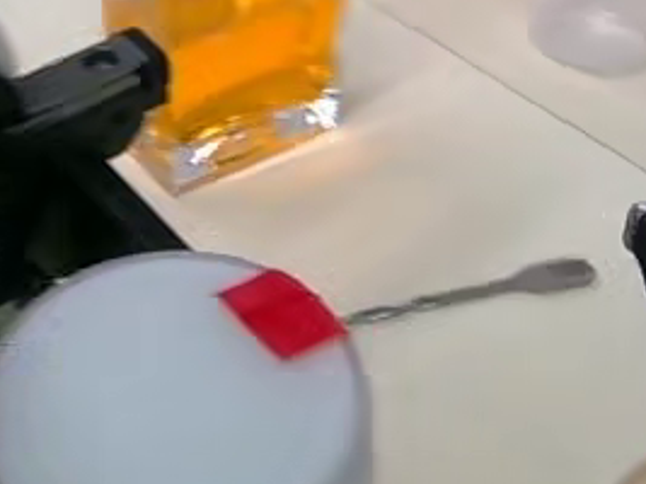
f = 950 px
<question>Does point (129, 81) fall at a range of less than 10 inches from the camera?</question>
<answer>Yes.</answer>
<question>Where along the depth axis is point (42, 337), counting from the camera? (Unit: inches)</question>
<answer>Roughly 3.4 inches.</answer>
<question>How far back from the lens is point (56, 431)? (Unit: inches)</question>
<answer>Roughly 3.1 inches.</answer>
